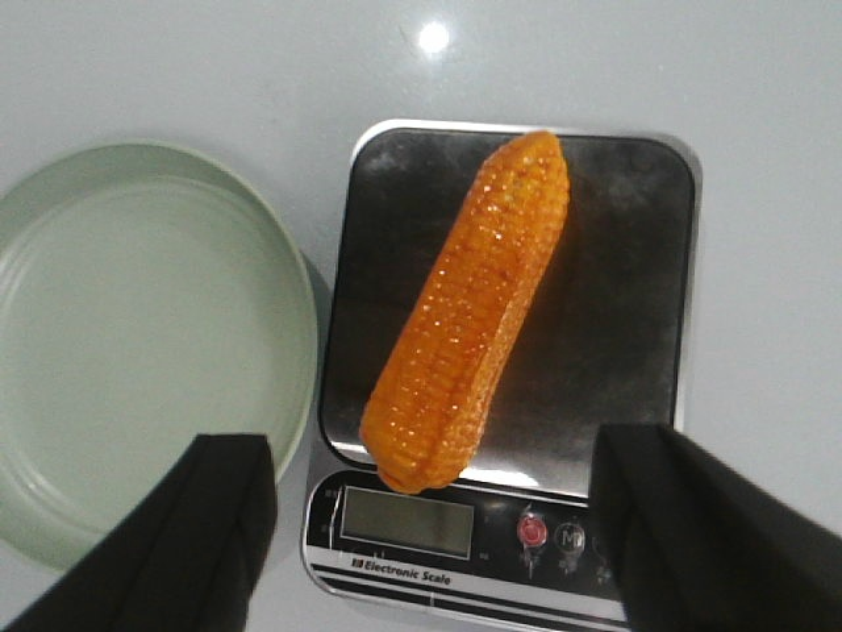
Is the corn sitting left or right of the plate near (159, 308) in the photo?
Right

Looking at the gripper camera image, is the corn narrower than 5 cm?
Yes

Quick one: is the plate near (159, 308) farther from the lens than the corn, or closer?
Farther

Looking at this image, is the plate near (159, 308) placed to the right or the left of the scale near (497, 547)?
Left

